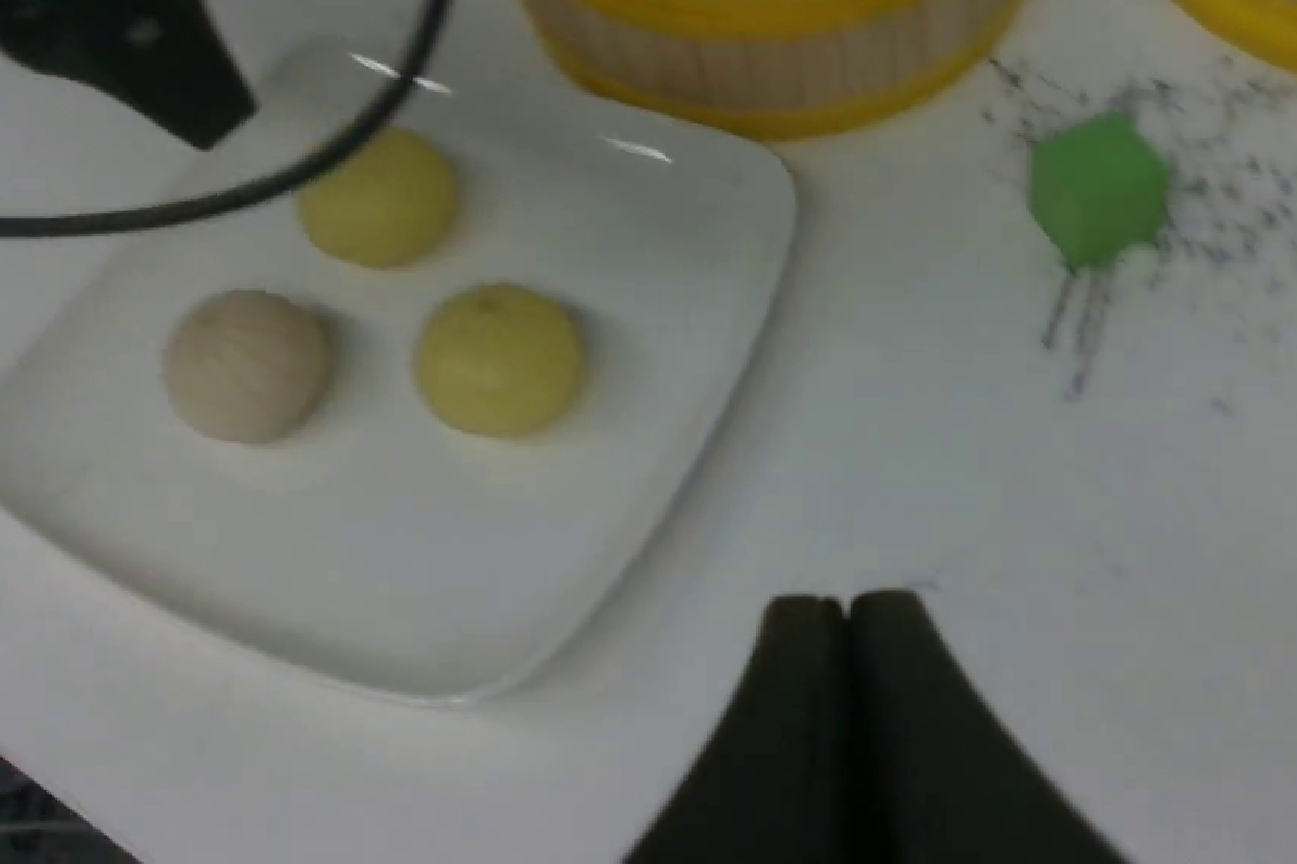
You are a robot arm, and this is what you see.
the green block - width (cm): 5
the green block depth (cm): 46
